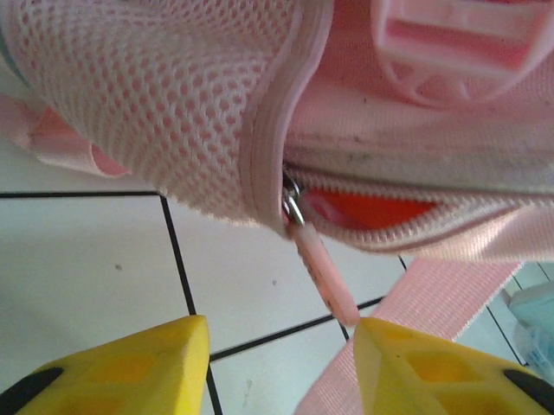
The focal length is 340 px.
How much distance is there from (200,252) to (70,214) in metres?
0.071

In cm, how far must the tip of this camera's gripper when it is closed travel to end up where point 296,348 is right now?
12.1

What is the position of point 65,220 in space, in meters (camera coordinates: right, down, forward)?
(-0.106, 0.006, 0.171)

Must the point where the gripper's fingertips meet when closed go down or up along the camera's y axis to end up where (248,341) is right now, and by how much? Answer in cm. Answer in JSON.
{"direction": "down", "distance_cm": 3.9}

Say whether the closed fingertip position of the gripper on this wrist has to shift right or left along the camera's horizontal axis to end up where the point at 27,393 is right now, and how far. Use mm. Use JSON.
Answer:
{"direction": "left", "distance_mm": 43}

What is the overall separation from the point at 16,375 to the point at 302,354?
5.47 inches

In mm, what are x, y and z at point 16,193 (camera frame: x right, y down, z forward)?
(-127, -8, 166)

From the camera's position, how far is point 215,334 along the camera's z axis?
0.598ft

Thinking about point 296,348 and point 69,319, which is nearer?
point 69,319

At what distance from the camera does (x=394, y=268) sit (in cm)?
29.2

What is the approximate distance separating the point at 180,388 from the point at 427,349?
0.052m

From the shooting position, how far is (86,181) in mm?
187

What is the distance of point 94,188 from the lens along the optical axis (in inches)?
7.40

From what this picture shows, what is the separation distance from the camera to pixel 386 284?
276mm

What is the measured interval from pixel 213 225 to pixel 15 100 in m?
0.124

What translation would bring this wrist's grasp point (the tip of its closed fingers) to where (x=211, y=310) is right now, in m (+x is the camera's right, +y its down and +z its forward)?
(-0.036, 0.022, 0.094)

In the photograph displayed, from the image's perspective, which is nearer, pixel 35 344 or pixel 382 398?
pixel 382 398

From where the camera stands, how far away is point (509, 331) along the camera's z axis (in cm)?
33.9

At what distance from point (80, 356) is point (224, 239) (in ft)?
0.488

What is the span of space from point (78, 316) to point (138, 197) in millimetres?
72

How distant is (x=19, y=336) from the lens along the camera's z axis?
0.139 metres

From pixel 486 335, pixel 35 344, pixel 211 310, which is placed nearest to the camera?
pixel 35 344

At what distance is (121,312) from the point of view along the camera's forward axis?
6.43 inches

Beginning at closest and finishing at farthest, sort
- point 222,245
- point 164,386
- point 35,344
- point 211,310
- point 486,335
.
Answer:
point 164,386 < point 35,344 < point 211,310 < point 222,245 < point 486,335

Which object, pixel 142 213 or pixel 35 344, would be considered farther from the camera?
pixel 142 213

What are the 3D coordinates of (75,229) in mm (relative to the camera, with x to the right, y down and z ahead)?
(-101, 10, 172)

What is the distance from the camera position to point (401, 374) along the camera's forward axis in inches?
2.49
